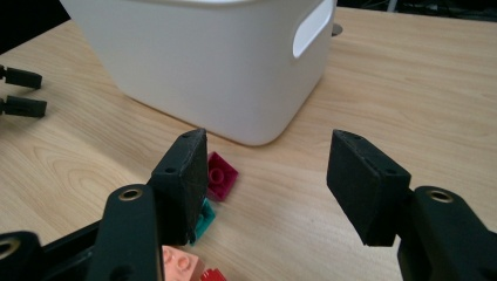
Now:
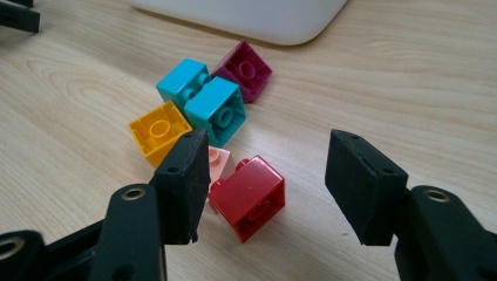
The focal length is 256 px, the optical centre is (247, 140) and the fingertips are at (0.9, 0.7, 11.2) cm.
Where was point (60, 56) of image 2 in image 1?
[63, 143]
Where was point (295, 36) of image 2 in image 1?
[261, 135]
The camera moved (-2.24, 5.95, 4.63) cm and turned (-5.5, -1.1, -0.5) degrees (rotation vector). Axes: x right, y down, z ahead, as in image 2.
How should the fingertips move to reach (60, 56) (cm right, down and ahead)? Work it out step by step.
In image 1: (63, 143)
Lens distortion: small
Corrected for the turn = (63, 143) rotated by (5.5, 1.1, 0.5) degrees = (70, 117)
Parallax in y = 117 − 56 = 61 px
Pixels from centre = 117 − 140 = -23 px
Depth = (focal length × move down − pixels from centre × move ahead) ÷ parallax = (256 × 5.95 − (-23) × 4.63) ÷ 61 = (1523.2 − (-106.49)) ÷ 61 = 1629.69 ÷ 61 = 26.7 cm
Right of the camera ≈ -19.8 cm
Down from the camera ≈ -8.8 cm
From the fingertips = (right, down, depth) − fingertips = (-19.8, -8.8, 26.7) − (0.9, 0.7, 11.2) = (-20.7, -9.5, 15.5) cm
Between the fingers? no
